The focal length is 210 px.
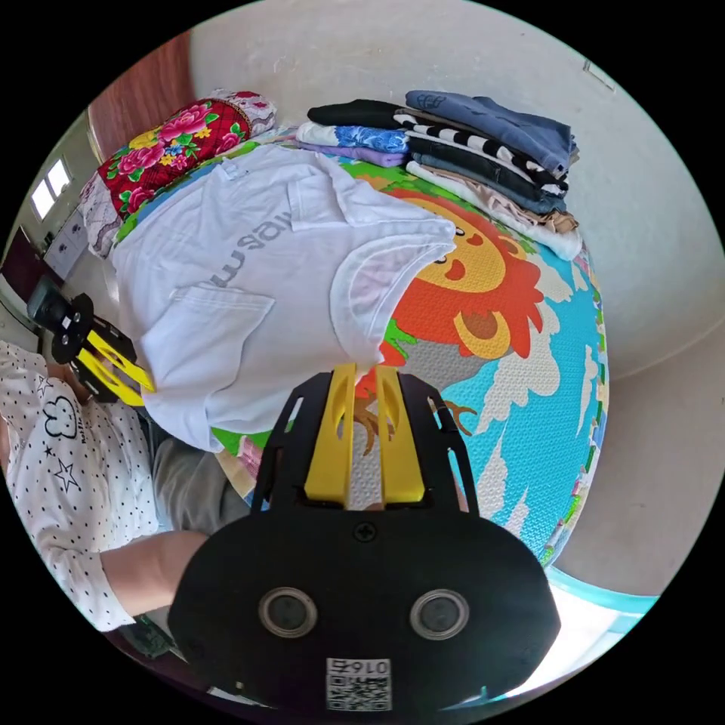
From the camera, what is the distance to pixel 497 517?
0.261 metres

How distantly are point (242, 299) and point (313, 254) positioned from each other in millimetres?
168

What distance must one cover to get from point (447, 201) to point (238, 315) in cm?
71.5

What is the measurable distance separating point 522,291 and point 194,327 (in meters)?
0.719

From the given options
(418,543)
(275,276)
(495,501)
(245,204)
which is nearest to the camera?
(418,543)

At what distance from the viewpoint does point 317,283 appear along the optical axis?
357 millimetres

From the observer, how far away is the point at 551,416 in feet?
1.045

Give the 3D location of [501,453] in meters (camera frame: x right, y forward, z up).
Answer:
(0.229, 0.297, -0.139)

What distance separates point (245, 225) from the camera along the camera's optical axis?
0.430 meters

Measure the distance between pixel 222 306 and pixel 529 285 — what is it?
0.703 m

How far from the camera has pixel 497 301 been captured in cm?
39.0

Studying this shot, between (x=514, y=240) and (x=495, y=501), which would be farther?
(x=514, y=240)

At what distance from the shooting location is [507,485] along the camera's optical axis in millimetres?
279

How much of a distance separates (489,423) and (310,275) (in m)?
0.414

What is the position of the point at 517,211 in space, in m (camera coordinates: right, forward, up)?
(0.502, 0.467, 0.519)

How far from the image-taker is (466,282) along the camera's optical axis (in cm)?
40.0

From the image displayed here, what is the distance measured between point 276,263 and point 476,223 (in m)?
0.582

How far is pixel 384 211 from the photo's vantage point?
16.88 inches

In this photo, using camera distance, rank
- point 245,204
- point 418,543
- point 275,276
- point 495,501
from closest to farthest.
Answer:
1. point 418,543
2. point 495,501
3. point 275,276
4. point 245,204

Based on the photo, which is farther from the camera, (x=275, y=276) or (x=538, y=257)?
(x=538, y=257)

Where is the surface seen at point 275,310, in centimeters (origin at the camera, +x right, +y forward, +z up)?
(-15.4, 33.8, 10.4)

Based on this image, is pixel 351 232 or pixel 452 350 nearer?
pixel 452 350

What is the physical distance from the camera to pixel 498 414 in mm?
318
